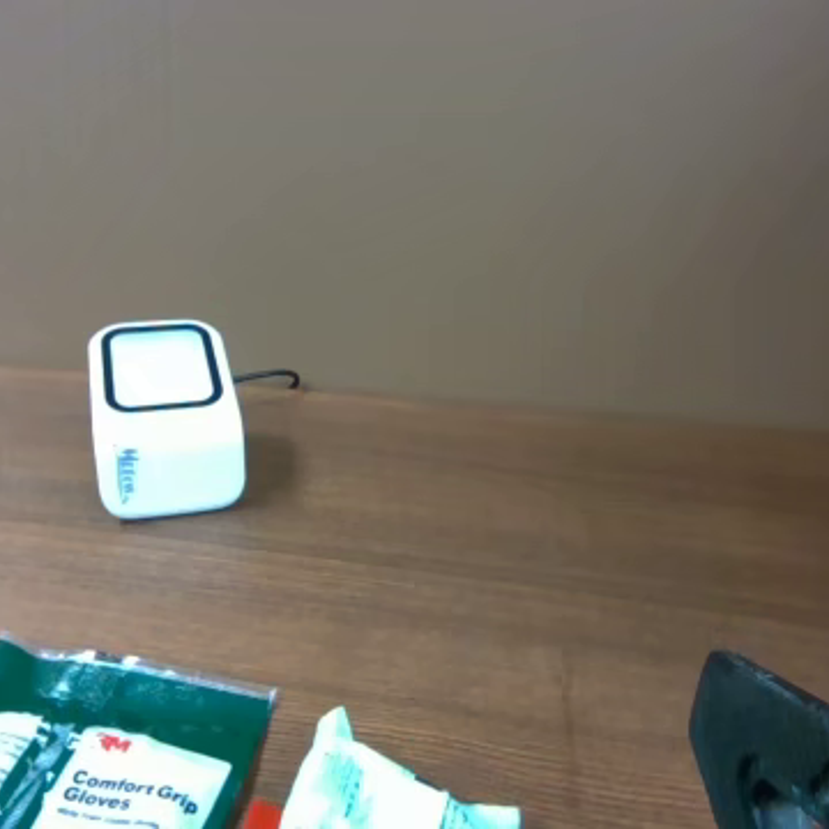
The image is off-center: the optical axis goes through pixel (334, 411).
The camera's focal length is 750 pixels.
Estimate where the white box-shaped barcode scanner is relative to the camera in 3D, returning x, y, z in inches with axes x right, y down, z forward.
(-4.0, -0.3, 17.9)
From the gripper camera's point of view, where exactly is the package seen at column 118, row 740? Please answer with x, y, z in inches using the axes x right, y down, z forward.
(-3.3, 5.1, 11.6)
